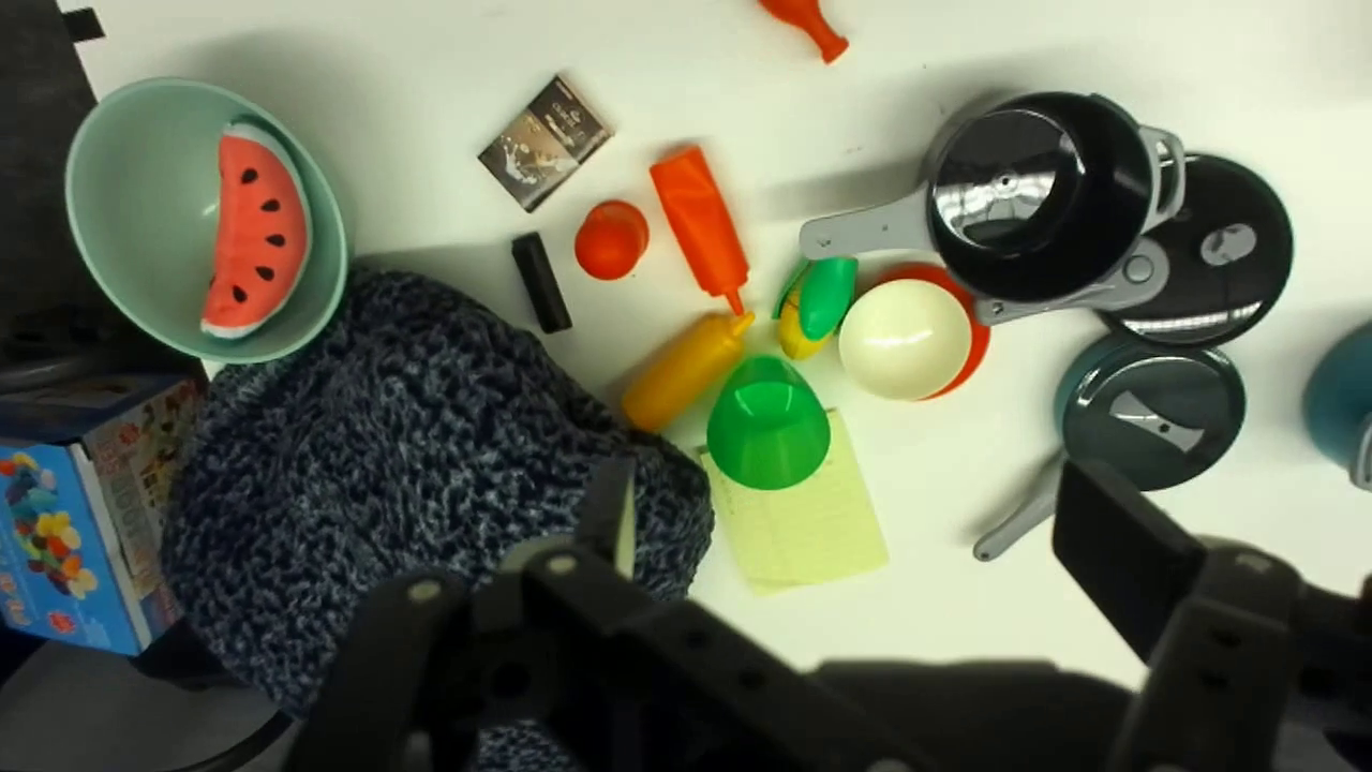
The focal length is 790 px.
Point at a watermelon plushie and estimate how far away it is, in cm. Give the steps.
Location: (261, 235)
Edges: (249, 333), (269, 148)
Span in pixels = sqrt((269 - 249)^2 + (333 - 148)^2) = 186 px
True span ≈ 11.3 cm
Depth = focal length * true span / span in pixels = 790 * 11.3 / 186 = 48.0 cm
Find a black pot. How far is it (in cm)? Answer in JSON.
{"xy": [1034, 197], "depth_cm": 48.3}
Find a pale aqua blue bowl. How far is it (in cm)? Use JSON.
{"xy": [129, 225], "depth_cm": 48.4}
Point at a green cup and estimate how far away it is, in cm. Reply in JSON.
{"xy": [770, 425], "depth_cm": 53.6}
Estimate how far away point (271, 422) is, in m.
0.55
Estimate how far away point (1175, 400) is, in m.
0.51
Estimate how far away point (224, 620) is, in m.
0.52
